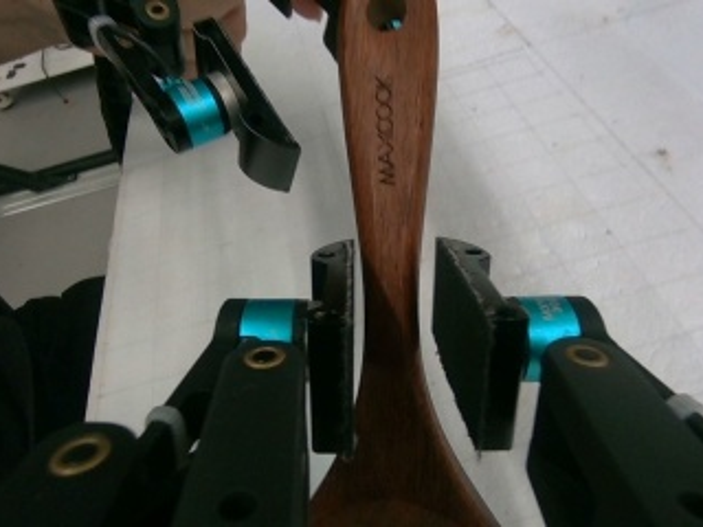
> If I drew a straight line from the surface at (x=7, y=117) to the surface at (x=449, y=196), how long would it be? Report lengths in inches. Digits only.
77.8
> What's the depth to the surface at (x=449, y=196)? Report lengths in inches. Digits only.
8.5
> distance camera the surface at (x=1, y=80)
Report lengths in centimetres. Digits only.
170.5
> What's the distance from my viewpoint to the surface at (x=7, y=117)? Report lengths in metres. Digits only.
1.660
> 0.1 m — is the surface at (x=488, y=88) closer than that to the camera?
no
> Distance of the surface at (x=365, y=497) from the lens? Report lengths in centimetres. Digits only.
9.1
